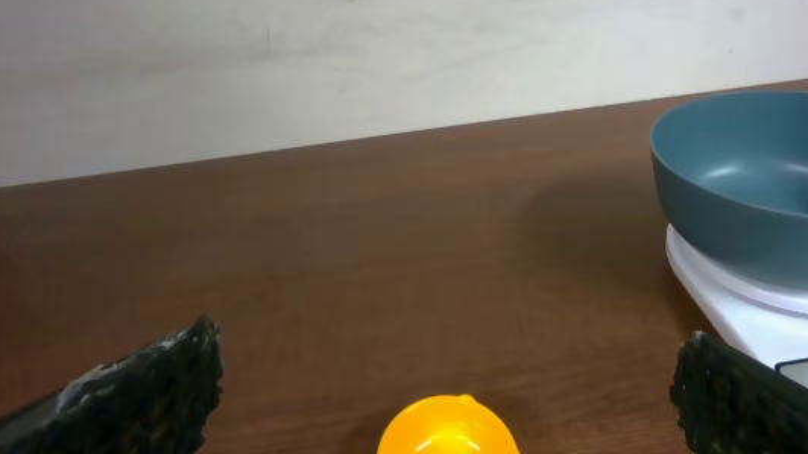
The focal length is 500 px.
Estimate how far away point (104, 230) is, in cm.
49.8
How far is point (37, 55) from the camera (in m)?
0.548
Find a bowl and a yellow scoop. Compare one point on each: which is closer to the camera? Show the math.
Bowl: at (798, 173), depth: about 36.1 cm
Yellow scoop: at (444, 424), depth: about 24.2 cm
Depths: 24.2 < 36.1
Closer to the camera: yellow scoop
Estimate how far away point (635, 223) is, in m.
0.414
